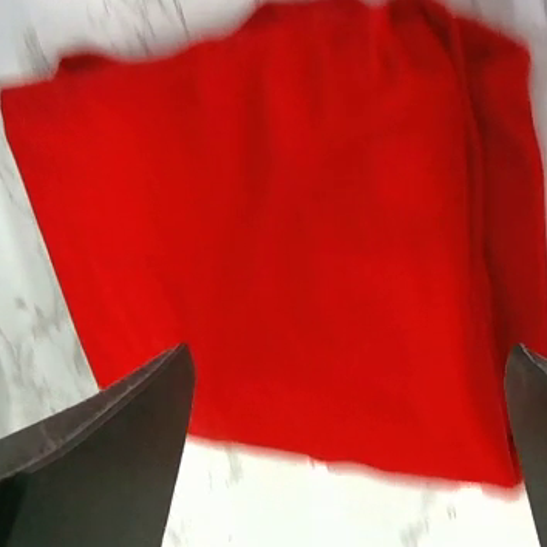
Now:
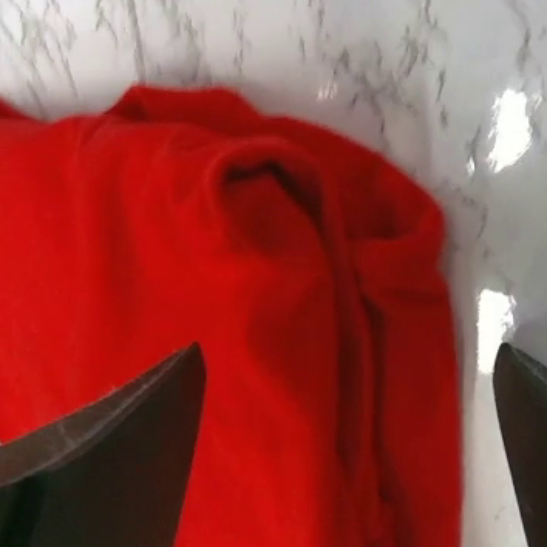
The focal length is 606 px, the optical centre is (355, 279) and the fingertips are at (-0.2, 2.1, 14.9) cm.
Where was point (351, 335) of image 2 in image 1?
[470, 140]
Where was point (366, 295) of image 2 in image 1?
[478, 111]
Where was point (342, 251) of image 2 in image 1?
[463, 75]
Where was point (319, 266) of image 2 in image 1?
[451, 84]
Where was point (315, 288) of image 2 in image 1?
[451, 98]
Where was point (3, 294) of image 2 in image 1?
[121, 214]
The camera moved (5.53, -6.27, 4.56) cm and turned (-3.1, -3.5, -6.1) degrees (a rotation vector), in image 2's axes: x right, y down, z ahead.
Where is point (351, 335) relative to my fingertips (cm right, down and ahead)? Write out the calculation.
In image 1: (470, 140)
Lens distortion: small
Corrected for the turn = (470, 140) rotated by (3.1, 3.5, 6.1) degrees = (527, 118)
Parallax in y = 118 − 335 = -217 px
Pixels from centre = 118 − 279 = -161 px
Depth = (focal length × move down − pixels from centre × move ahead) / parallax = (606 × (-6.27) − (-161) × 4.56) / (-217) = (-3799.62 − (-734.16)) / (-217) = -3065.46 / (-217) = 14.1 cm
Right of the camera = (x − centre x) × depth / focal length = (351 − 355) × 14.1 / 606 = -0.1 cm
Down from the camera = (y − centre y) × depth / focal length = (335 − 279) × 14.1 / 606 = 1.3 cm
Offset = (right, down, depth) − fingertips = (-0.1, 1.3, 14.1) − (-0.2, 2.1, 14.9) = (0.1, -0.8, -0.8) cm
Between the fingers? maybe
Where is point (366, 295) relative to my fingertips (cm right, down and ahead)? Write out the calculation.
In image 1: (478, 111)
Lens distortion: small
Corrected for the turn = (478, 111) rotated by (3.1, 3.5, 6.1) degrees = (539, 89)
Parallax in y = 89 − 295 = -206 px
Pixels from centre = 89 − 279 = -190 px
Depth = (focal length × move down − pixels from centre × move ahead) / parallax = (606 × (-6.27) − (-190) × 4.56) / (-206) = (-3799.62 − (-866.4)) / (-206) = -2933.22 / (-206) = 14.2 cm
Right of the camera = (x − centre x) × depth / focal length = (366 − 355) × 14.2 / 606 = 0.3 cm
Down from the camera = (y − centre y) × depth / focal length = (295 − 279) × 14.2 / 606 = 0.4 cm
Offset = (right, down, depth) − fingertips = (0.3, 0.4, 14.2) − (-0.2, 2.1, 14.9) = (0.5, -1.7, -0.7) cm
Between the fingers? maybe
